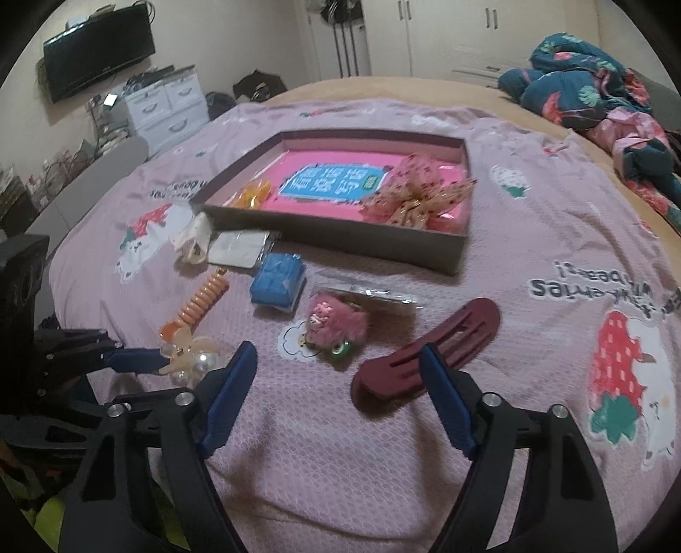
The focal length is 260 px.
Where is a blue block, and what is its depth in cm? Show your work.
Location: (280, 279)
Edges: (256, 274), (302, 286)
Span in pixels = √((302 - 256)² + (286 - 274)²) = 48 px
True span ≈ 3.5 cm
Distance from the camera = focal length × true span / span in pixels = 260 × 3.5 / 48 = 19.0 cm
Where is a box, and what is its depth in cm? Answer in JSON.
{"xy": [433, 250], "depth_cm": 18.8}
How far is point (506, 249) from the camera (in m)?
0.199
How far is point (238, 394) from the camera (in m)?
0.091
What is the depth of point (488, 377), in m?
0.132
